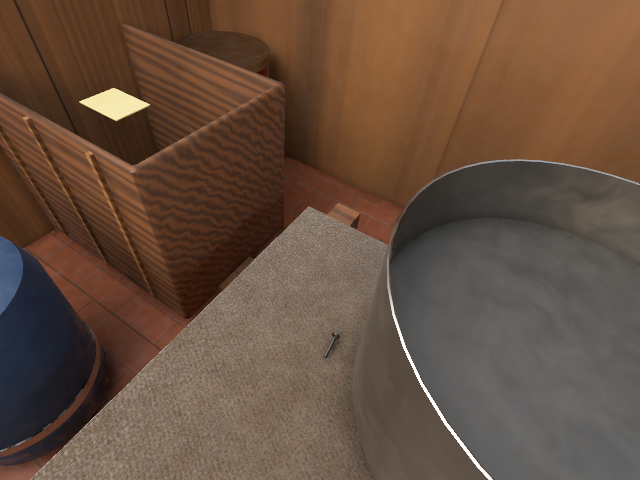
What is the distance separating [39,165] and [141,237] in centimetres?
53.0

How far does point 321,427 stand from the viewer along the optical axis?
1.908 feet

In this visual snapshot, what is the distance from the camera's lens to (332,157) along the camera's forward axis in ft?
7.18

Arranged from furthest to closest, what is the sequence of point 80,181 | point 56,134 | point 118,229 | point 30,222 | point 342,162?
1. point 342,162
2. point 30,222
3. point 118,229
4. point 80,181
5. point 56,134

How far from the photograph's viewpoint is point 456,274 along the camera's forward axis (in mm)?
561

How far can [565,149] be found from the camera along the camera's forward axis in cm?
149.0

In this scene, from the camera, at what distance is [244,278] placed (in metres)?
0.77

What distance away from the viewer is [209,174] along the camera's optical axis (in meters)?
1.24

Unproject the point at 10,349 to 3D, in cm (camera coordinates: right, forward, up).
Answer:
(-73.5, 86.3, -26.0)

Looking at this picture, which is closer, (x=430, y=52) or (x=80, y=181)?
(x=80, y=181)

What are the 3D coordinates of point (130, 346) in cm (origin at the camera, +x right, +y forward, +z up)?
(-75.5, 144.7, -42.4)

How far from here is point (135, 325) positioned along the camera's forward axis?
1509mm

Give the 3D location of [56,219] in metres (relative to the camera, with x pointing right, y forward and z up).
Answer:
(-1.197, 1.650, 0.093)

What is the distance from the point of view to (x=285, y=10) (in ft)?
5.85

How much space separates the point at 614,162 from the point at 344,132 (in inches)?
48.11

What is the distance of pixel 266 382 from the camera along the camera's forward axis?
0.62m

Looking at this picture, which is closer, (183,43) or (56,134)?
(56,134)

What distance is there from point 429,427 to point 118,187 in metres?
1.08

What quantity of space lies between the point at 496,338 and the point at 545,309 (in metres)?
0.10

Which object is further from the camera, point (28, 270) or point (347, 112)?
point (347, 112)

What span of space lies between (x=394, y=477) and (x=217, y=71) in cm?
154.2

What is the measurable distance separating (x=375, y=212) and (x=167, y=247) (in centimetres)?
121.8

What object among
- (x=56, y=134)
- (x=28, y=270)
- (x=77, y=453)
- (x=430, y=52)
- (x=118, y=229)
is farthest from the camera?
(x=430, y=52)
